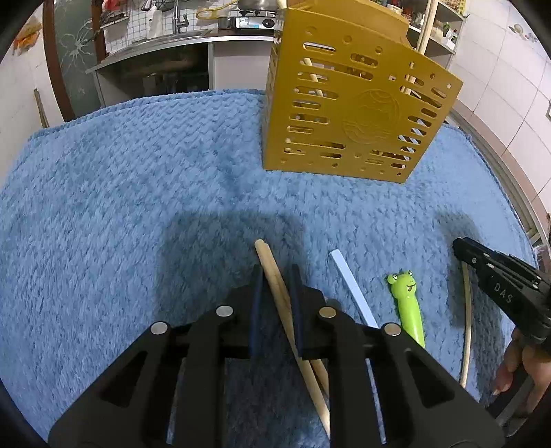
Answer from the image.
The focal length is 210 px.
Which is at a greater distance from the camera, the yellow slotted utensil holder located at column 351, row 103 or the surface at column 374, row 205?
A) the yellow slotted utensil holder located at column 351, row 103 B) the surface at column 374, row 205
B
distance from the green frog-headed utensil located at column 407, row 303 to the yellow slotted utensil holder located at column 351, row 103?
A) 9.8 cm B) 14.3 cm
B
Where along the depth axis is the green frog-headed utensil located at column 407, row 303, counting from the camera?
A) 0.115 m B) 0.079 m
A
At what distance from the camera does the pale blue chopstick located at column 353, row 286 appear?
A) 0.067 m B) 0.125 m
B
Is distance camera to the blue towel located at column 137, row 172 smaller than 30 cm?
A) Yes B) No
A
